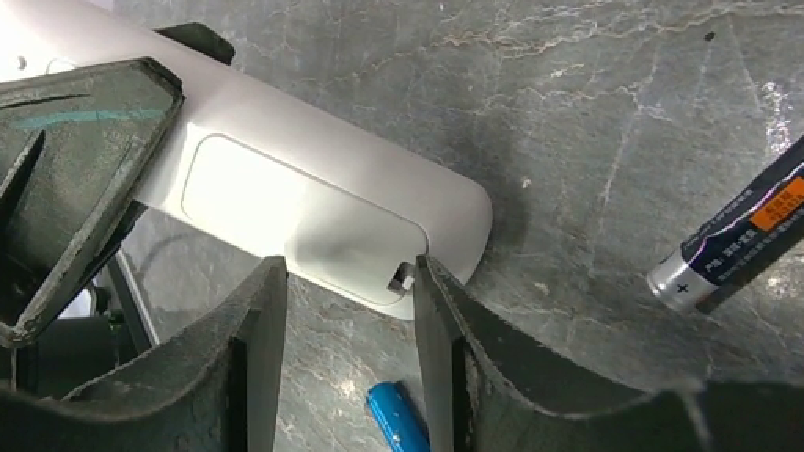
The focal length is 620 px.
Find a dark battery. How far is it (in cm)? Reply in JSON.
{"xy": [762, 222], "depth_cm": 10.1}
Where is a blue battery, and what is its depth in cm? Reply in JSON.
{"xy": [388, 407], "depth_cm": 18.5}
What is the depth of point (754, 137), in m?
0.11
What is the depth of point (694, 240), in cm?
11.0
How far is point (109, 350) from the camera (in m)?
0.42
